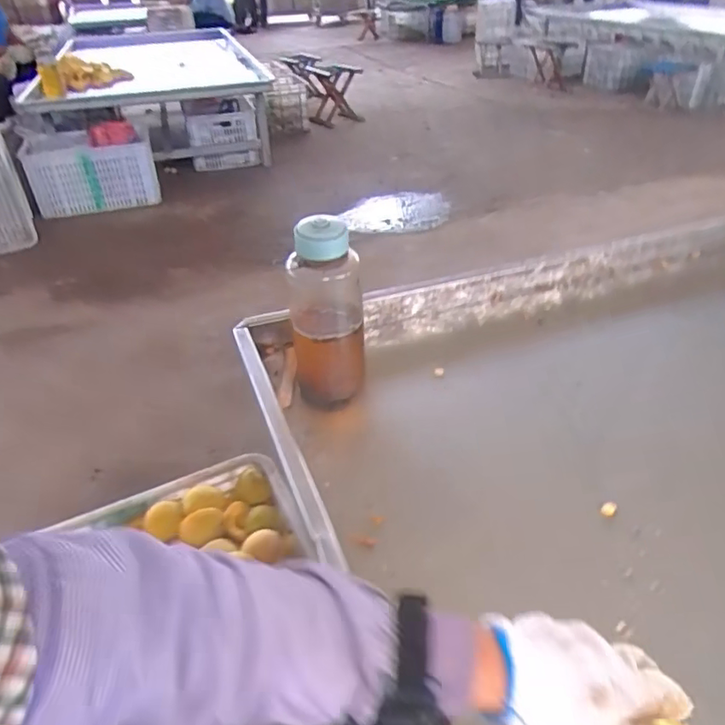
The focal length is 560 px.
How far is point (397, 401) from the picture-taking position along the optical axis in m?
0.765

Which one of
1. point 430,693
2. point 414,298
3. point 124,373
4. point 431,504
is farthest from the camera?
point 124,373

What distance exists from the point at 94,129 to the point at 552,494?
2.650 m

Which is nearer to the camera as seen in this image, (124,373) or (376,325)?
(376,325)

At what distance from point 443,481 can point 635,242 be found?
2.130 ft

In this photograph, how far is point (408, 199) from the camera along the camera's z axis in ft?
7.973

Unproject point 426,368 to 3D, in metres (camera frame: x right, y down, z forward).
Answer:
(0.094, 0.009, 0.812)

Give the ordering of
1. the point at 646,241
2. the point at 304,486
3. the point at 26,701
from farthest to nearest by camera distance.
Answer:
the point at 646,241, the point at 304,486, the point at 26,701

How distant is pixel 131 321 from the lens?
5.972 feet

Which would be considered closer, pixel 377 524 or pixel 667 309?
pixel 377 524

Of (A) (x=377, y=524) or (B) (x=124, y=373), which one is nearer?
(A) (x=377, y=524)

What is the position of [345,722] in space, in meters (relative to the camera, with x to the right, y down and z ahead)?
(-0.010, 0.214, 0.330)

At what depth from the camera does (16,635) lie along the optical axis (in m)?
0.225

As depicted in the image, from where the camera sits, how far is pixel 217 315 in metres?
1.736

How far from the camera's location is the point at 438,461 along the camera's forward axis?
0.683m

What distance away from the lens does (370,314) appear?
2.959 feet

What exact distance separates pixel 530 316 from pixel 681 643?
1.831 ft

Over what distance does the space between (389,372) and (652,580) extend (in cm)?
41.7

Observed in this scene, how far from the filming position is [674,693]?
1.160 feet

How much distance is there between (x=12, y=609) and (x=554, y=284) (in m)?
0.934

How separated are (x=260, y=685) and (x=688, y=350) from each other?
0.722 metres

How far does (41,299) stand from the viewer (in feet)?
6.348

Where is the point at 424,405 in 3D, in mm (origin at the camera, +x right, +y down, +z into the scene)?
(84, 58, 755)
